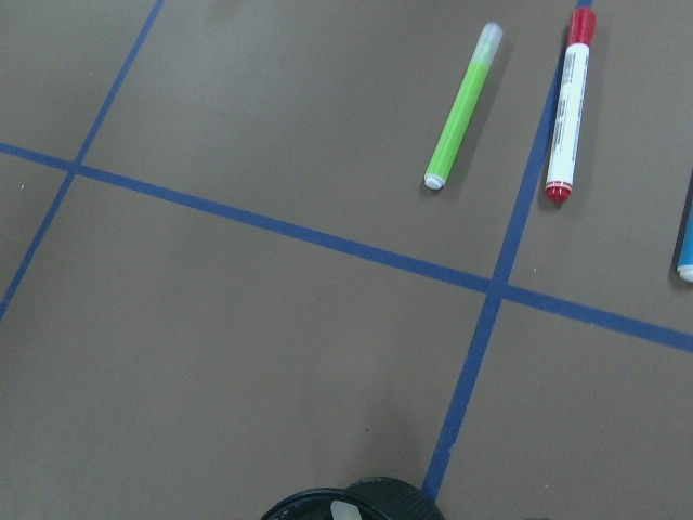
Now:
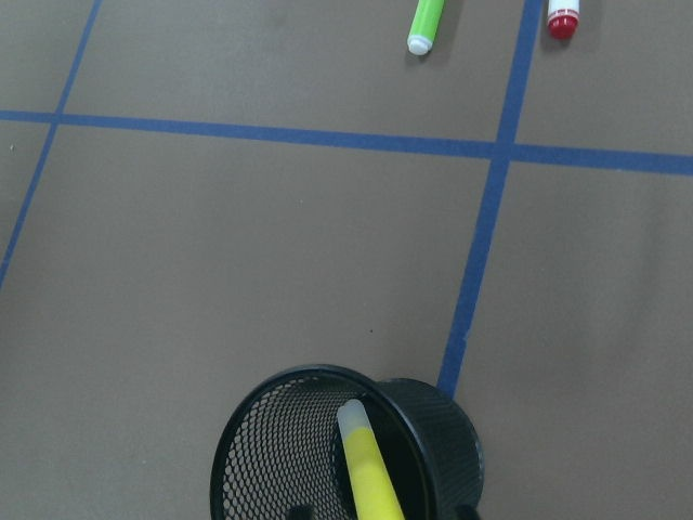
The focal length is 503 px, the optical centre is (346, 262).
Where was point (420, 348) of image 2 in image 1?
[410, 453]
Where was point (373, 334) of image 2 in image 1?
[368, 434]
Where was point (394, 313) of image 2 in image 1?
[389, 418]
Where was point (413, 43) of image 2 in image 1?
[428, 180]
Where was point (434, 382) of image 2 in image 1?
[419, 486]
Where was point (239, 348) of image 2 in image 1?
[241, 427]
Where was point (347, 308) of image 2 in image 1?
[346, 406]
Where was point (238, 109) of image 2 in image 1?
[261, 200]
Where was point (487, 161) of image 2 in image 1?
[483, 295]
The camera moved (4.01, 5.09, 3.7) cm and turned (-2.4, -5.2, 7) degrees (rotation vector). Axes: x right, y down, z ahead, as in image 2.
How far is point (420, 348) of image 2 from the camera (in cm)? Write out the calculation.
In image 1: (410, 453)
Lens distortion: small
Without the rotation = (410, 453) rotated by (2.4, 5.2, -7) degrees = (477, 420)
Disparity in y = 420 - 348 = 72 px
Pixels from centre = 420 - 262 = 158 px
Depth = (focal length * move down - pixels from centre * move ahead) / disparity = (503 * 5.09 - 158 * 3.7) / 72 = (2560.27 - 584.6) / 72 = 1975.67 / 72 = 27.4 cm
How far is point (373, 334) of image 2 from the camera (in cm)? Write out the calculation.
In image 1: (368, 434)
Lens distortion: small
Without the rotation = (368, 434) rotated by (2.4, 5.2, -7) degrees = (433, 406)
Disparity in y = 406 - 334 = 72 px
Pixels from centre = 406 - 262 = 144 px
Depth = (focal length * move down - pixels from centre * move ahead) / disparity = (503 * 5.09 - 144 * 3.7) / 72 = (2560.27 - 532.8) / 72 = 2027.47 / 72 = 28.2 cm
